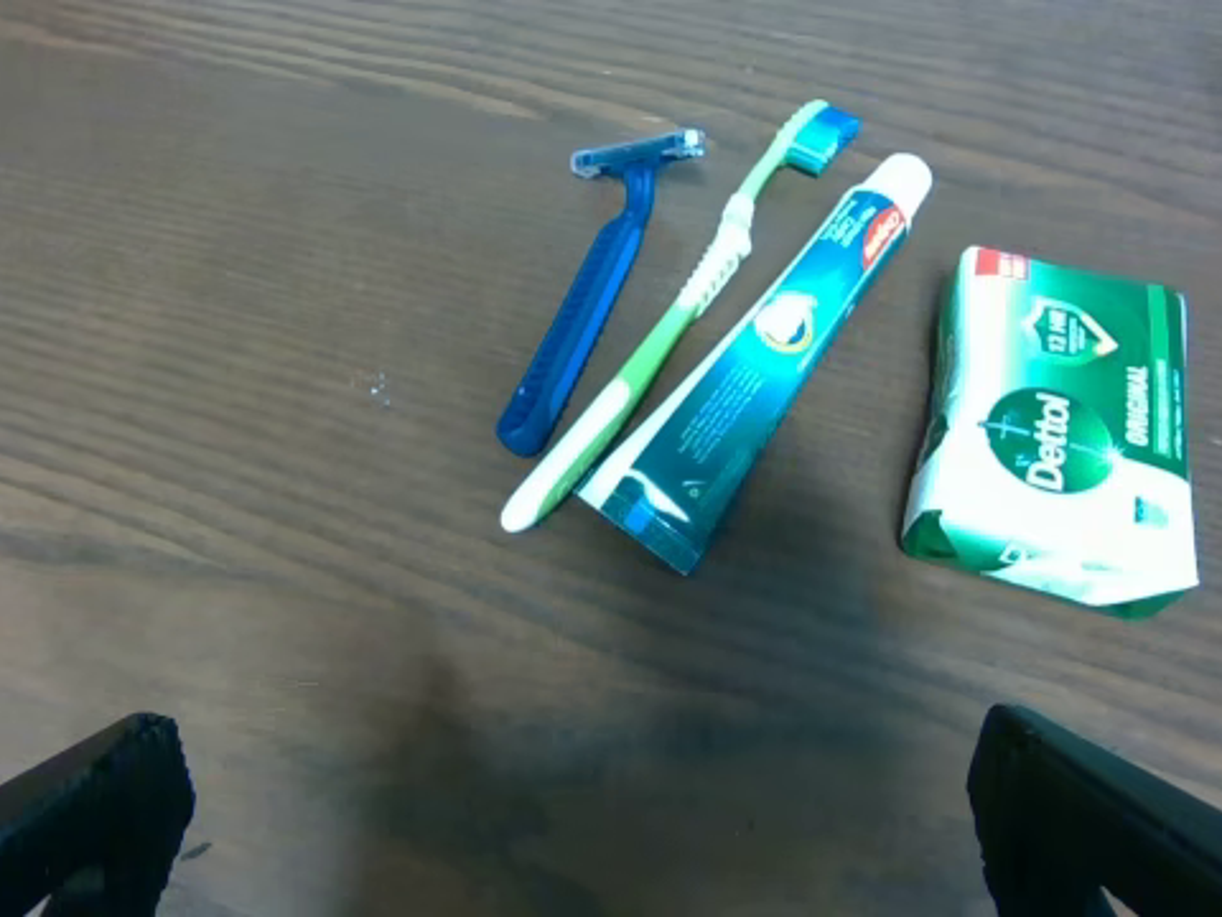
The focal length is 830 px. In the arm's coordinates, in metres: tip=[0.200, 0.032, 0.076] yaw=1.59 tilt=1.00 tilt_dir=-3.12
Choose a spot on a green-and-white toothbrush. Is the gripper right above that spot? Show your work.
Green-and-white toothbrush: at (821, 128)
Going straight down, the gripper lands at: (552, 846)
Error right in the picture ≈ 0.085 m
Error up in the picture ≈ 0.211 m
Picture right, in the arm's axes = (cos(yaw), sin(yaw)) = (cos(1.59), sin(1.59)) = (-0.019, 1.000)
Picture up, in the arm's axes = (-sin(yaw), cos(yaw)) = (-1.000, -0.019)
Move = error right × picture right + error up × picture up = 0.085 × (-0.019, 1.000) + 0.211 × (-1.000, -0.019) = (-0.213, 0.081) m
New position = tip + move = (0.200, 0.032) + (-0.213, 0.081) = (-0.013, 0.113) m
Distance to move = √((-0.213)² + 0.081²) = 0.228 m
Lined up (within 0.02 m)? 0.228 ≥ 0.02, so no
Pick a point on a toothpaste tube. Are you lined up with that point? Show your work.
Toothpaste tube: at (663, 485)
Going straight down, the gripper lands at: (552, 846)
Error right in the picture ≈ 0.026 m
Error up in the picture ≈ 0.079 m
Picture right, in the arm's axes = (cos(yaw), sin(yaw)) = (cos(1.59), sin(1.59)) = (-0.019, 1.000)
Picture up, in the arm's axes = (-sin(yaw), cos(yaw)) = (-1.000, -0.019)
Move = error right × picture right + error up × picture up = 0.026 × (-0.019, 1.000) + 0.079 × (-1.000, -0.019) = (-0.079, 0.024) m
New position = tip + move = (0.200, 0.032) + (-0.079, 0.024) = (0.121, 0.056) m
Distance to move = √((-0.079)² + 0.024²) = 0.083 m
Lined up (within 0.02 m)? 0.083 ≥ 0.02, so no
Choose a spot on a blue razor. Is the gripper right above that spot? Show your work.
Blue razor: at (630, 161)
Going straight down, the gripper lands at: (552, 846)
Error right in the picture ≈ 0.023 m
Error up in the picture ≈ 0.204 m
Picture right, in the arm's axes = (cos(yaw), sin(yaw)) = (cos(1.59), sin(1.59)) = (-0.019, 1.000)
Picture up, in the arm's axes = (-sin(yaw), cos(yaw)) = (-1.000, -0.019)
Move = error right × picture right + error up × picture up = 0.023 × (-0.019, 1.000) + 0.204 × (-1.000, -0.019) = (-0.204, 0.019) m
New position = tip + move = (0.200, 0.032) + (-0.204, 0.019) = (-0.004, 0.051) m
Distance to move = √((-0.204)² + 0.019²) = 0.205 m
Lined up (within 0.02 m)? 0.205 ≥ 0.02, so no
